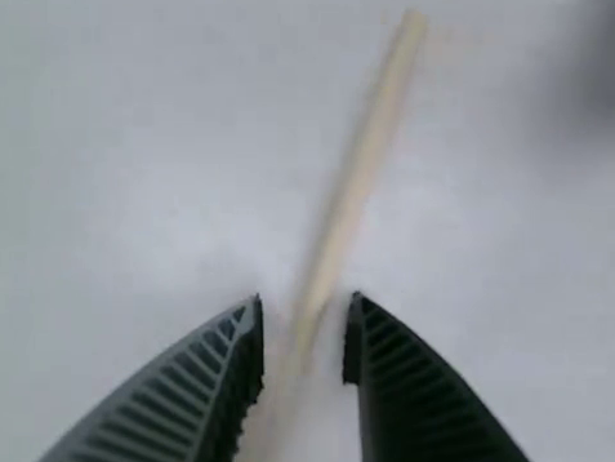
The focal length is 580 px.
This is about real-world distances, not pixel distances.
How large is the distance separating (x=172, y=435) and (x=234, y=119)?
8.1cm

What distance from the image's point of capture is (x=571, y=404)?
0.145 meters

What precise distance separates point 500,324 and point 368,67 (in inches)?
2.75

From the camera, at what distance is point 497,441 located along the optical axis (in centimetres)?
8.9

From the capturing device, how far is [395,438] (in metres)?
0.092

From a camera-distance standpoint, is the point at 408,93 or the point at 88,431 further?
the point at 408,93

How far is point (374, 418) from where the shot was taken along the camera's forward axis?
0.320 ft

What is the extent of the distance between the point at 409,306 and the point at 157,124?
7.9 cm

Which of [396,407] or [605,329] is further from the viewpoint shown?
[605,329]

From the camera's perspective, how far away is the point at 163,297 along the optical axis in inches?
6.30

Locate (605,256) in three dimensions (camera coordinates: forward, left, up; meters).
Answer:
(0.136, -0.068, -0.006)

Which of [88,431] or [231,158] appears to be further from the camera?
[231,158]

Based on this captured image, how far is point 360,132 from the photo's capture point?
14.0 cm

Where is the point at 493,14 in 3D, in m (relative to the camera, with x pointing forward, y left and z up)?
(0.130, -0.042, 0.048)

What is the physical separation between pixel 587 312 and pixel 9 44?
16.0 cm

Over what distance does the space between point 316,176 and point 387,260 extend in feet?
0.090

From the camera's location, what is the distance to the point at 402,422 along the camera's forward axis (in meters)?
0.095

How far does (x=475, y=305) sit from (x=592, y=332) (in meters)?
0.027

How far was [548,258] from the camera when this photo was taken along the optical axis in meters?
0.138

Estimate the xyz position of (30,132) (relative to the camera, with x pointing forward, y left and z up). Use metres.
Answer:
(0.156, 0.075, 0.027)

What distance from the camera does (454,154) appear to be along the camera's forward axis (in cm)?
13.7
